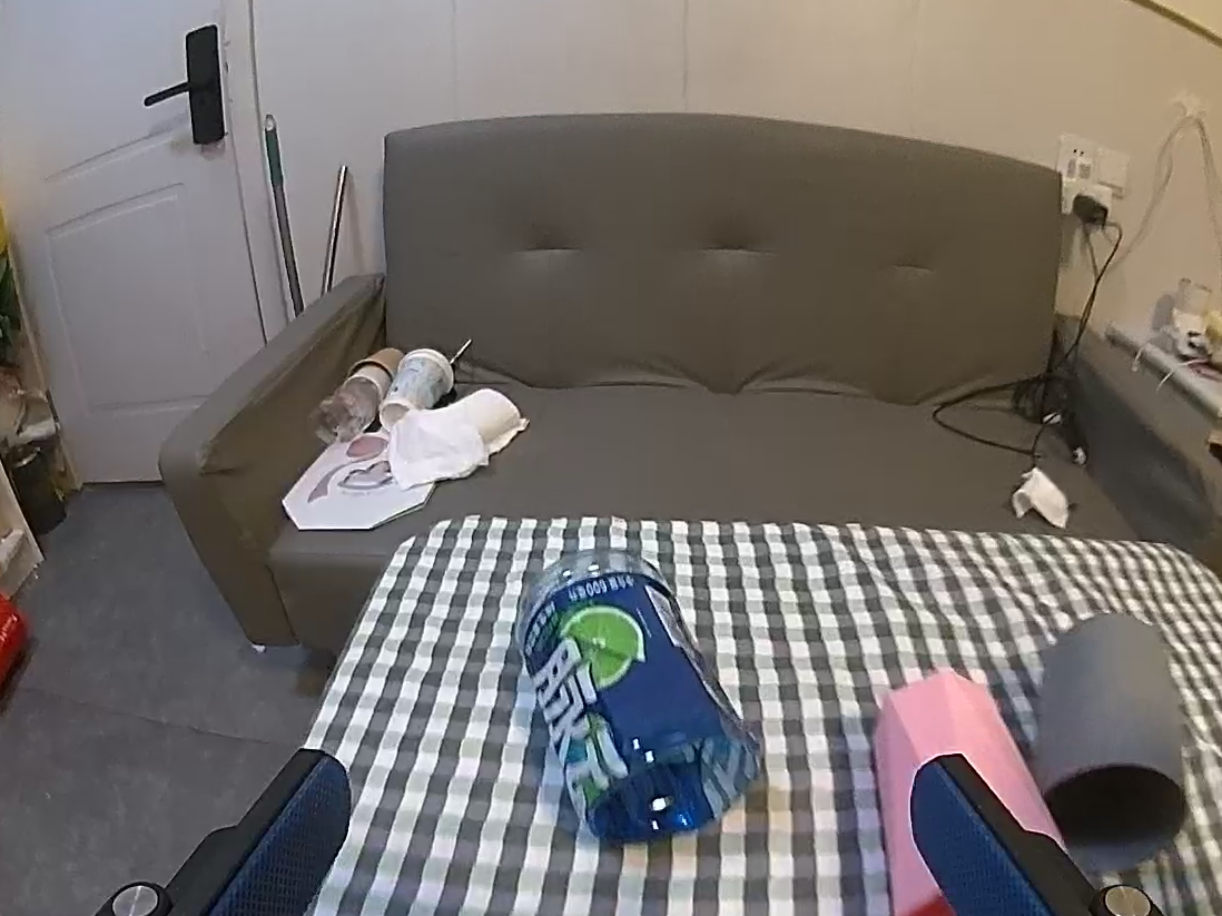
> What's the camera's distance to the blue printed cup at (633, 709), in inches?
Roughly 9.0 in from the viewpoint.
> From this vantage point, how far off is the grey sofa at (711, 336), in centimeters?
105.6 cm, roughly.
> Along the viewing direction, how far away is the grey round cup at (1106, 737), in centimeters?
I'd estimate 20.6 cm.
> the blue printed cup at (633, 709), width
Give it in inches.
Looks like 2.6 in.
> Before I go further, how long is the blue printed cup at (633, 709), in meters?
Estimated 0.123 m.
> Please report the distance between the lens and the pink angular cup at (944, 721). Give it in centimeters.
Roughly 23.2 cm from the viewpoint.
